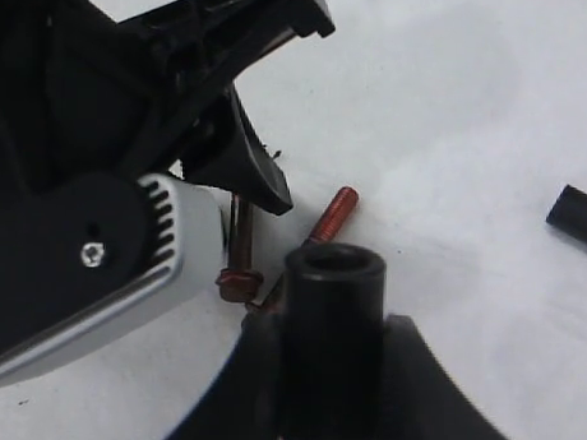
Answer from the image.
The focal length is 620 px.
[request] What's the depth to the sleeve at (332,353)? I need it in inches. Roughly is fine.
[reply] ~4 inches
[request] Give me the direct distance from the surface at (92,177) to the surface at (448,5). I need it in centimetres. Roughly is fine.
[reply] ~23 centimetres
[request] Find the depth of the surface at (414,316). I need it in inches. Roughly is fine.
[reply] ~10 inches
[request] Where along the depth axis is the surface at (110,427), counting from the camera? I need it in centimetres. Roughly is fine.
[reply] ~25 centimetres
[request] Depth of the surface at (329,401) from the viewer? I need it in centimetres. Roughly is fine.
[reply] ~11 centimetres
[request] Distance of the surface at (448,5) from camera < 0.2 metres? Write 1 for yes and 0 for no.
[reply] 0
